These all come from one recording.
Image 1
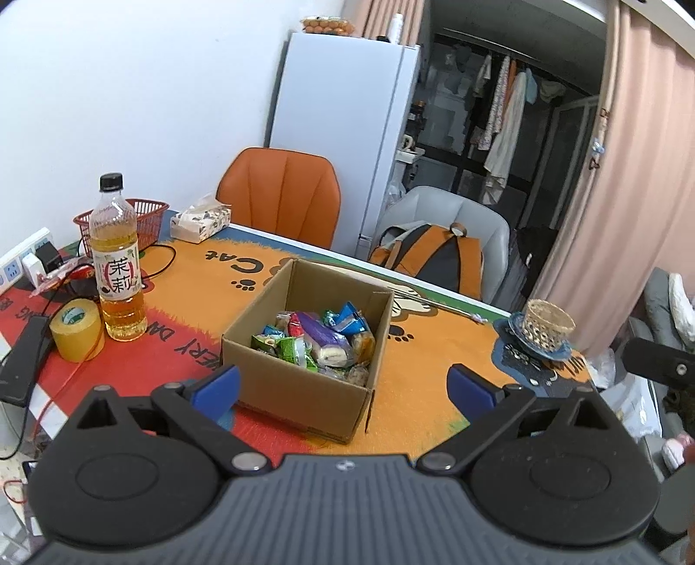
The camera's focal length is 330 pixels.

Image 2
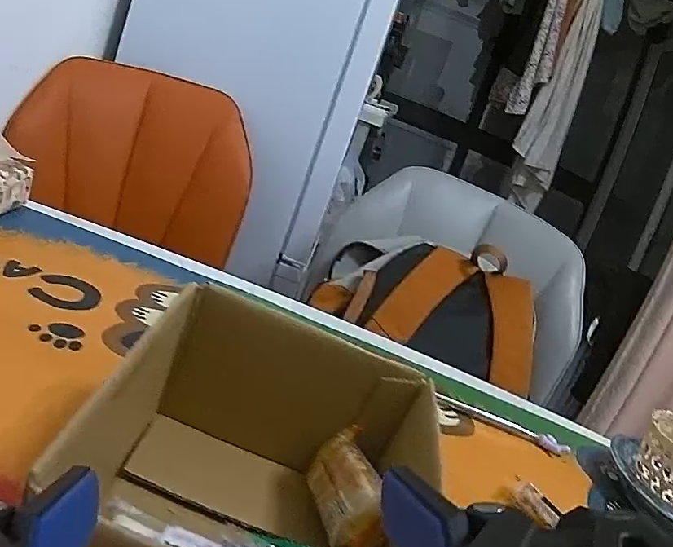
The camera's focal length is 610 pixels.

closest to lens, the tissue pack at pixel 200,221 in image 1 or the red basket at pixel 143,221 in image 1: red basket
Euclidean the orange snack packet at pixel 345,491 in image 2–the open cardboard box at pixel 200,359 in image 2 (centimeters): 12.4
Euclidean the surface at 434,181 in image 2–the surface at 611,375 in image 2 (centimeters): 103.7
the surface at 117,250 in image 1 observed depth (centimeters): 30.9
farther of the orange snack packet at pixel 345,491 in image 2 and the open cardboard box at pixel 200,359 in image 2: open cardboard box
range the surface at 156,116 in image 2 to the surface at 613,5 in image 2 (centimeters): 234.0
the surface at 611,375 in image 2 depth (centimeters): 172.4
